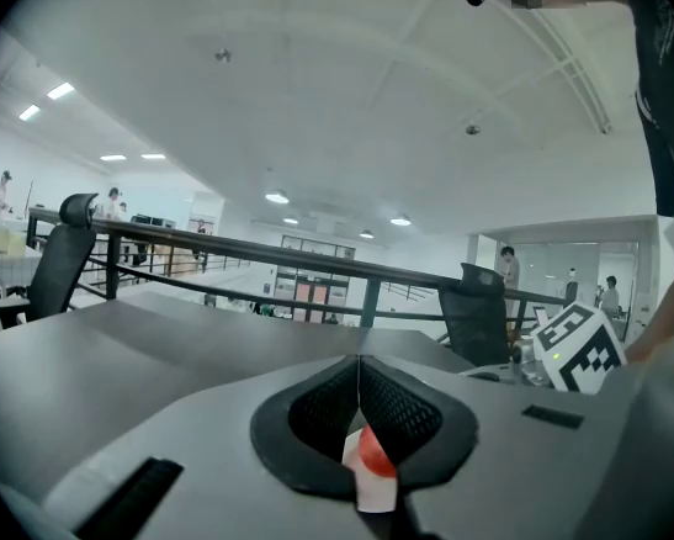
Q1. I'd like the distance from the camera to the point at <505, 160>.
A1. about 2.27m

Q2. Is the point at <325, 151> more remote from the camera than the point at <202, 308>?
A2. yes

Q3. The point at <375, 255> vs the point at <290, 331>: is the first one farther from the camera?
A3. yes

Q4. Compute the norm of the vector from the point at <505, 160> to the point at <290, 331>.
A4. about 4.21m

Q5. Which is at less depth: the point at <219, 189> or the point at <351, 95>?
A5. the point at <351, 95>

Q6. distance the point at <202, 308> and the point at <325, 151>
A6. about 4.03m

Q7. How far are the point at <375, 255> and the point at <219, 189> from each other?
A7. about 5.76m

